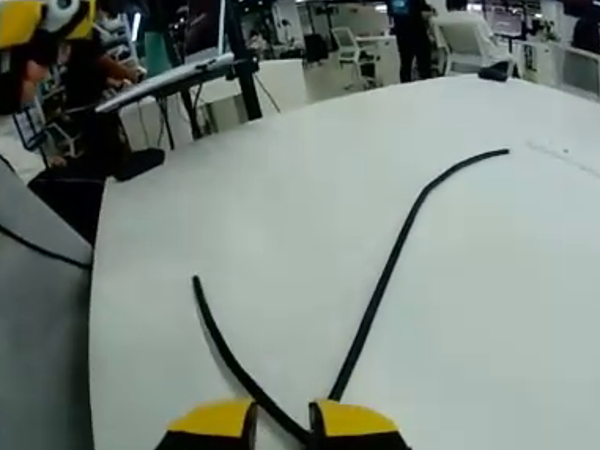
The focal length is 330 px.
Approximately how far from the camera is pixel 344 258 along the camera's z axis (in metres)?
0.252

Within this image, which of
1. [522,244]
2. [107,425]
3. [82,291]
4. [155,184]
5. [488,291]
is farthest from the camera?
[155,184]

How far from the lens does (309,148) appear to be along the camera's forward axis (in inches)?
18.42

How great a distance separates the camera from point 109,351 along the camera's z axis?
20.3cm

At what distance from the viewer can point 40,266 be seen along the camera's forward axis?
249 millimetres

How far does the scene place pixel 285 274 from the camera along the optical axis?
0.248 m

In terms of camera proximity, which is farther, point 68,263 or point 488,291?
point 68,263

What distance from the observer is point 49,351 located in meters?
0.199

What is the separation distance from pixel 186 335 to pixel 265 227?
0.132m

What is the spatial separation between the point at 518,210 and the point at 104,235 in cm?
46.2

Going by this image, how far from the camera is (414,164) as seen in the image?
0.372m

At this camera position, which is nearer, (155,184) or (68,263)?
(68,263)

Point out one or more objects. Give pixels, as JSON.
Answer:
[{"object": "black cable", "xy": [378, 295]}]

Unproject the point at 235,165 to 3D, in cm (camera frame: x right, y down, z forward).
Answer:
(-9.1, -8.5, 46.2)

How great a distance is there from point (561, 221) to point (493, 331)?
0.532 ft

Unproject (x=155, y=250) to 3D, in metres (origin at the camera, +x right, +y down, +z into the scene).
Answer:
(-0.145, 0.024, 0.311)

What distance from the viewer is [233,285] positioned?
0.247 meters

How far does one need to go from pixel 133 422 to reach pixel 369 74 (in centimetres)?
458.0
